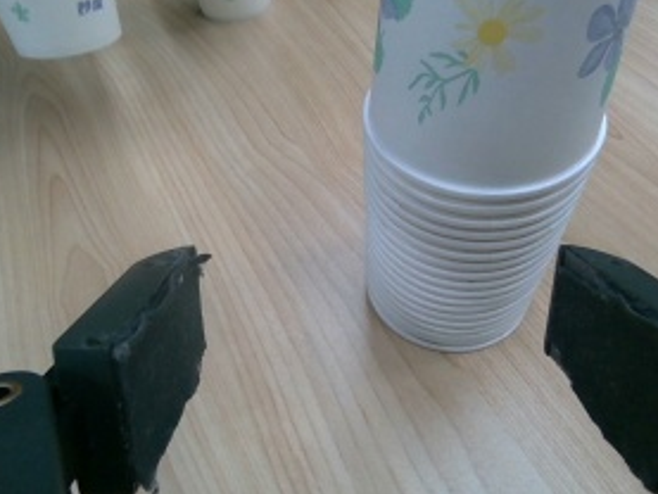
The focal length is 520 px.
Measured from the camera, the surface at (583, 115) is 5.0 inches away.
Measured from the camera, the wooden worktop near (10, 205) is 11.1 inches away.
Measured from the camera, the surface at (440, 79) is 4.7 inches away.
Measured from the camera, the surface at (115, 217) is 10.7 inches away.
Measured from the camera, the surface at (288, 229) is 10.2 inches away.
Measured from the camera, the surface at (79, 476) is 2.6 inches away.
